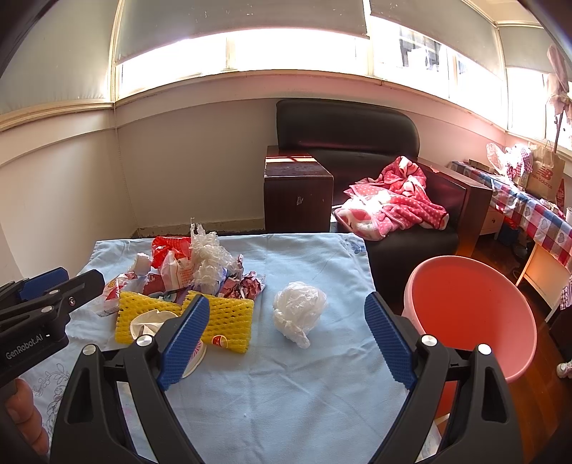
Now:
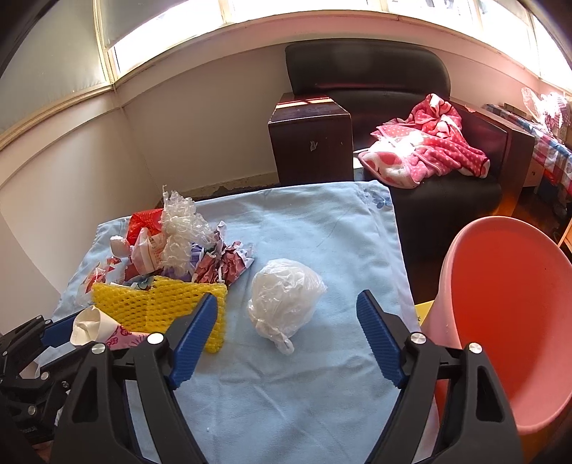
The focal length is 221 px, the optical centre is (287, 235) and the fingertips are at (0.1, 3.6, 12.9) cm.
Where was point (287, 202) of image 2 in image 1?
[286, 245]
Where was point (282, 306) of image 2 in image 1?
[305, 310]
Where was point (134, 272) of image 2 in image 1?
[157, 287]
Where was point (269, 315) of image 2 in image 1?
[296, 317]
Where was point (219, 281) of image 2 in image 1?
[243, 299]
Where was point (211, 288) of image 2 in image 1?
[242, 302]
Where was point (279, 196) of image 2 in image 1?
[279, 240]
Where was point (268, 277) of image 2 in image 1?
[293, 291]
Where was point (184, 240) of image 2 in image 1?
[217, 264]
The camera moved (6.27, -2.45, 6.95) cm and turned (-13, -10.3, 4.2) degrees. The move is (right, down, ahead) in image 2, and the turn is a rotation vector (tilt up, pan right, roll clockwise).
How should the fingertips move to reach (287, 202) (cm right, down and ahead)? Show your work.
Match in image 1: (286, 245)
Lens distortion: small
With the camera's turn undone = (286, 245) rotated by (13, 10.3, -4.2) degrees = (325, 193)
Disparity in x = 325 - 287 = 38 px
Pixels from centre = 325 - 287 = 38 px
Depth = (focal length * move right - pixels from centre * move ahead) / disparity = (221 * 6.27 - 38 * 6.95) / 38 = (1385.67 - 264.1) / 38 = 1121.57 / 38 = 29.5 cm
Right of the camera = (x - centre x) * depth / focal length = (287 - 287) * 29.5 / 221 = 0.0 cm
Down from the camera = (y - centre y) * depth / focal length = (202 - 235) * 29.5 / 221 = -4.4 cm
From the fingertips = (right, down, depth) - fingertips = (0.0, -4.4, 29.5) - (0.1, 3.6, 12.9) = (-0.1, -8.0, 16.6) cm
If I closed now, would that point be between the fingertips? no
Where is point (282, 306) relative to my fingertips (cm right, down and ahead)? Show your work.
Match in image 1: (305, 310)
Lens distortion: small
With the camera's turn undone = (305, 310) rotated by (13, 10.3, -4.2) degrees = (348, 256)
Disparity in x = 348 - 282 = 66 px
Pixels from centre = 348 - 287 = 61 px
Depth = (focal length * move right - pixels from centre * move ahead) / disparity = (221 * 6.27 - 61 * 6.95) / 66 = (1385.67 - 423.95) / 66 = 961.72 / 66 = 14.6 cm
Right of the camera ~ -0.3 cm
Down from the camera ~ 4.9 cm
From the fingertips = (right, down, depth) - fingertips = (-0.3, 4.9, 14.6) - (0.1, 3.6, 12.9) = (-0.4, 1.3, 1.7) cm
If I closed now, would that point be between the fingertips? maybe
